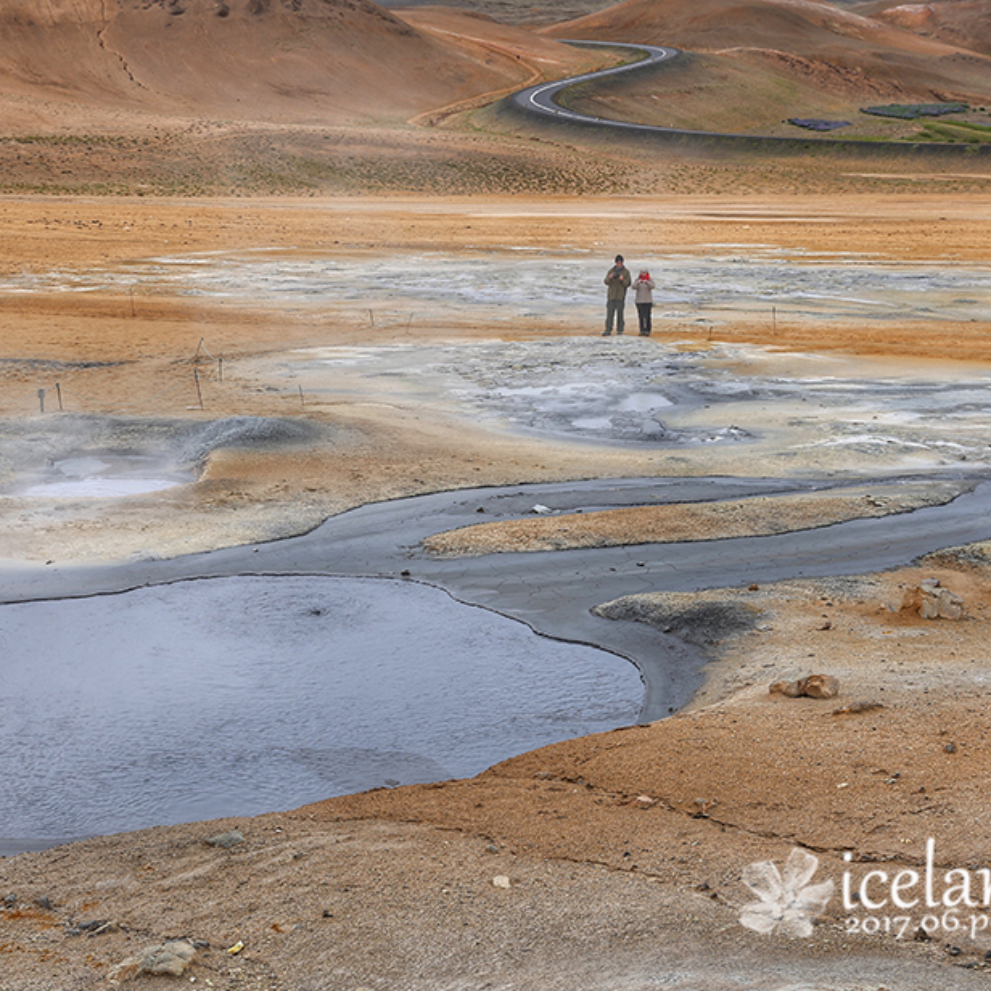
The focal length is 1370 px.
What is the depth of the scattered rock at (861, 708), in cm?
916.4
